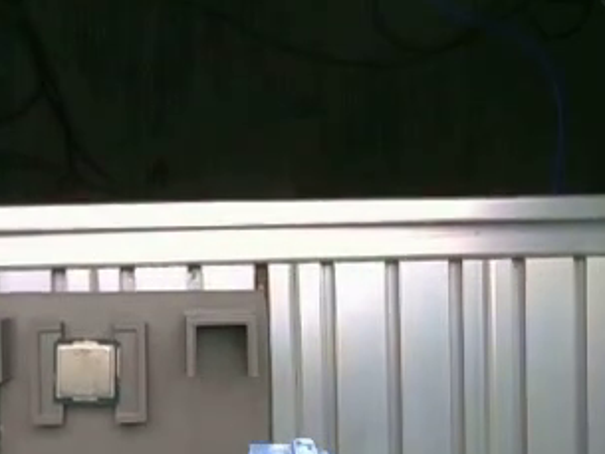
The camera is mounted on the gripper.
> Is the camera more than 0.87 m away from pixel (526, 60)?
Yes.
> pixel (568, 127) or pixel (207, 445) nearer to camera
pixel (207, 445)
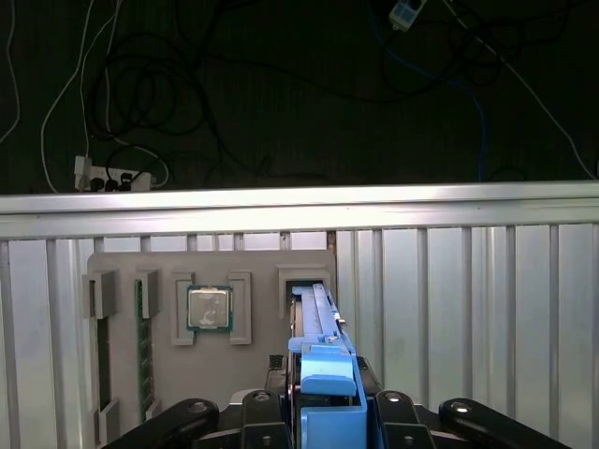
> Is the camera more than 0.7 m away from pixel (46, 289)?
No.
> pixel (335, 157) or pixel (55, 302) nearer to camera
pixel (55, 302)
